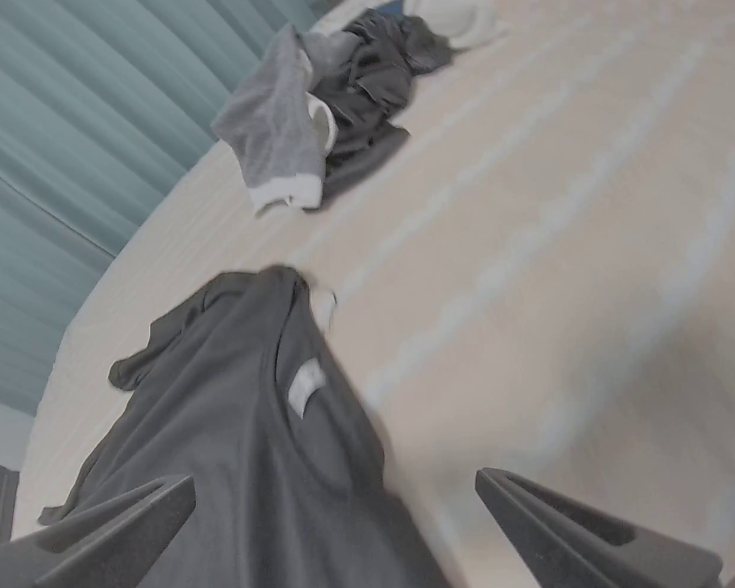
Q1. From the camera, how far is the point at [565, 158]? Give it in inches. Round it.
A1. 7 inches

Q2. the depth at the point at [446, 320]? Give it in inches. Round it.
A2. 7 inches

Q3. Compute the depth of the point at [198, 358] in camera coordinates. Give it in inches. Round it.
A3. 10 inches

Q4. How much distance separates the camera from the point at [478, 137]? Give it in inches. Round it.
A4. 9 inches

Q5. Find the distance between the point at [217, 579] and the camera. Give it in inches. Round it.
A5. 5 inches

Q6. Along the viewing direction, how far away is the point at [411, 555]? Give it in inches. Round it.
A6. 4 inches

